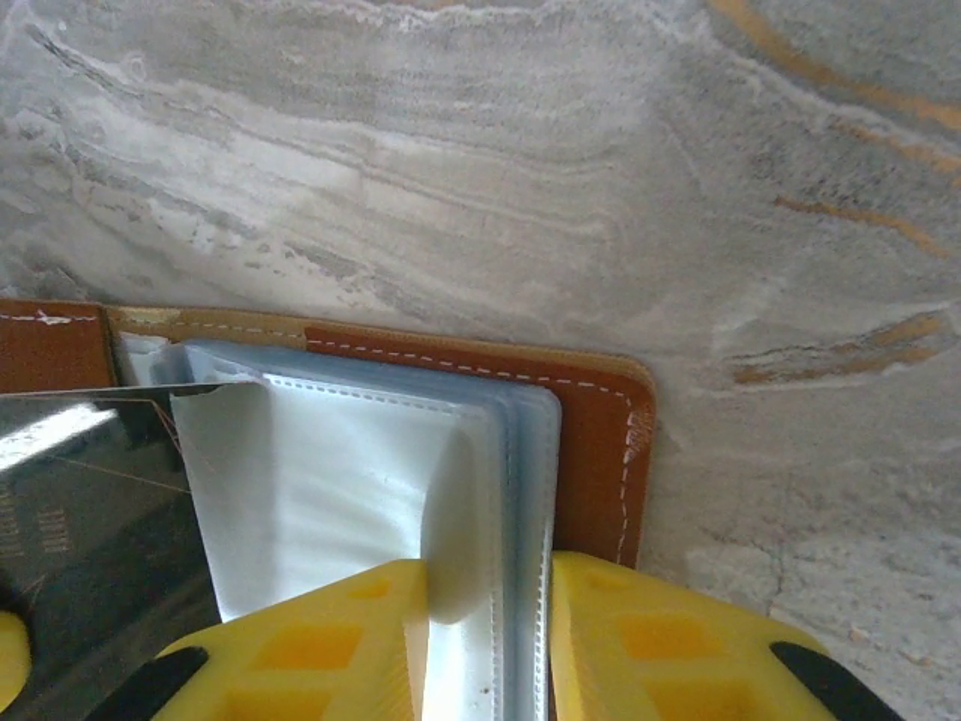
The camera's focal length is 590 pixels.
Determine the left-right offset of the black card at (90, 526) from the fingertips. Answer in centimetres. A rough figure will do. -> Looks like 7 centimetres to the left.
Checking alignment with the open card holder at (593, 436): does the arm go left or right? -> Right for the open card holder at (593, 436).
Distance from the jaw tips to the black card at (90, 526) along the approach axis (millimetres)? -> The black card at (90, 526) is 5 millimetres ahead.
